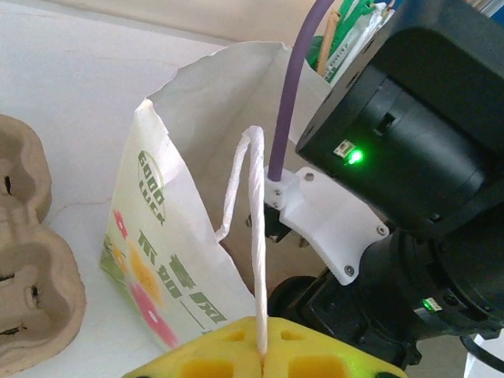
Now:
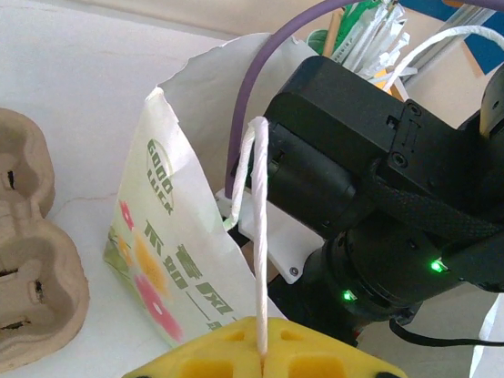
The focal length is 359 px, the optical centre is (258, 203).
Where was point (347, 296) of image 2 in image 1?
moved
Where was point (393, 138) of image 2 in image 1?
moved
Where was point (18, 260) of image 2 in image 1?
[15, 265]
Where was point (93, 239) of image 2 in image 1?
[90, 244]
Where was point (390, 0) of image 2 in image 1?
[385, 6]
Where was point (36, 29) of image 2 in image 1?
[34, 35]
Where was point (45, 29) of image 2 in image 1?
[43, 35]
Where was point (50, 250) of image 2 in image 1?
[47, 255]
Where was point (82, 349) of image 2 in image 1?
[78, 354]
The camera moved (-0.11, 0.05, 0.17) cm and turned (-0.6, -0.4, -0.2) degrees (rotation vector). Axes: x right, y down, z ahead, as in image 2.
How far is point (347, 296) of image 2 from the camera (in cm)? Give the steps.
Match in image 1: it moved, so can't triangulate
Depth: about 19.7 cm
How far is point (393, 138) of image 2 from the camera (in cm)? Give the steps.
Match in image 1: it moved, so can't triangulate
Depth: about 14.4 cm
